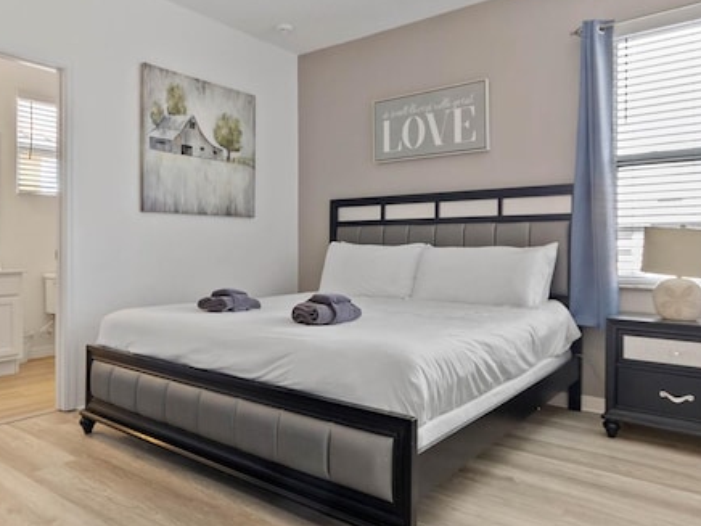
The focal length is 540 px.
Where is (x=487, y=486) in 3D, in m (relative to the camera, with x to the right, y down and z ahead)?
(0.60, 0.97, 2.39)

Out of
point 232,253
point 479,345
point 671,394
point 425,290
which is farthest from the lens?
point 232,253

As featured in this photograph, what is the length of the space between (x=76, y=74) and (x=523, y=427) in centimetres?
351

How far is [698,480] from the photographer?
2492 mm

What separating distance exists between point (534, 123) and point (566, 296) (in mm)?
1206

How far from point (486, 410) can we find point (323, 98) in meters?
3.44

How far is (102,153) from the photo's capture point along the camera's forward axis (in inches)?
138

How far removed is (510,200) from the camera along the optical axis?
3.81 metres

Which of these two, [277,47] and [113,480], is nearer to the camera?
[113,480]

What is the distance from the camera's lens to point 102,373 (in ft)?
9.51

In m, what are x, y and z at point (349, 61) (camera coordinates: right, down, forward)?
(-0.01, -1.78, 4.67)

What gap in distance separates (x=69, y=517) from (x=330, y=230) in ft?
10.4

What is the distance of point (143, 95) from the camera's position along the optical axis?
3.72m

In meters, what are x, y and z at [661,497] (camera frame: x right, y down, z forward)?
(1.30, 0.98, 2.31)

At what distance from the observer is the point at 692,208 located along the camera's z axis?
126 inches

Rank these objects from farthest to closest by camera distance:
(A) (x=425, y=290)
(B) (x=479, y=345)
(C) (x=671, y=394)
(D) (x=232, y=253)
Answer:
(D) (x=232, y=253) > (A) (x=425, y=290) > (C) (x=671, y=394) > (B) (x=479, y=345)

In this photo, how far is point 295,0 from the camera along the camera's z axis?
3858mm

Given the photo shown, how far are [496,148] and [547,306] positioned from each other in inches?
49.6

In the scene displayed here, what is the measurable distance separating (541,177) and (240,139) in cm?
240

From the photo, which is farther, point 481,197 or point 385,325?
point 481,197

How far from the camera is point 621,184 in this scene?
343 cm

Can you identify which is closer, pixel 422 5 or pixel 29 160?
pixel 422 5

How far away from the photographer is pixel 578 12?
11.5 ft
